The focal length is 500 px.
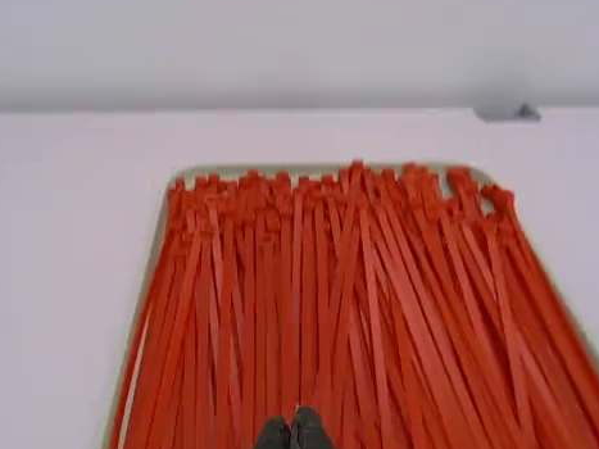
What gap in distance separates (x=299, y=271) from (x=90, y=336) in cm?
13.1

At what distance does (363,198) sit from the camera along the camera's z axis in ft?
1.239

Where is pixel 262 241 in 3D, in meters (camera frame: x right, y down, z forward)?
(-0.025, 0.012, 0.338)

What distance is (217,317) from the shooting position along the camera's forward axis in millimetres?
289

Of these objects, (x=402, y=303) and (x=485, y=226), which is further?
(x=485, y=226)

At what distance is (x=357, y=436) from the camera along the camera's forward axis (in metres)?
0.235

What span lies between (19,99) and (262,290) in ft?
1.287

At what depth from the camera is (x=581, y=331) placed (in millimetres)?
288

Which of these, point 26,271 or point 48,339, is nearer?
point 48,339

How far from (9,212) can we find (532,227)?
0.400 m

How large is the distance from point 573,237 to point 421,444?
228 mm

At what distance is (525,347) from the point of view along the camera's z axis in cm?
27.8

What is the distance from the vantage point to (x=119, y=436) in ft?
0.772

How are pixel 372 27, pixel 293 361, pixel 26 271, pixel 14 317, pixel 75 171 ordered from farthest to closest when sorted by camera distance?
1. pixel 372 27
2. pixel 75 171
3. pixel 26 271
4. pixel 14 317
5. pixel 293 361

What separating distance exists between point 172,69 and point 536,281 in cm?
39.9

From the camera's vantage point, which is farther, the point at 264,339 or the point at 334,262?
the point at 334,262

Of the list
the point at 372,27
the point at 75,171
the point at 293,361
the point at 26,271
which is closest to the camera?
the point at 293,361

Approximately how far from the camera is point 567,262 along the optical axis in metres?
0.354

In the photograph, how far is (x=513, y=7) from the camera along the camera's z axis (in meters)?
0.509

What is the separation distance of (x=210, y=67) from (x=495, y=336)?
38.7 centimetres

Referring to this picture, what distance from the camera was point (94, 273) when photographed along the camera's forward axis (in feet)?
1.075

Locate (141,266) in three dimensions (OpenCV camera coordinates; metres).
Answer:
(-0.105, 0.028, 0.330)

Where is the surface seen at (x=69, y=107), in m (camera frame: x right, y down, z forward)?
(-0.246, -0.125, 0.538)
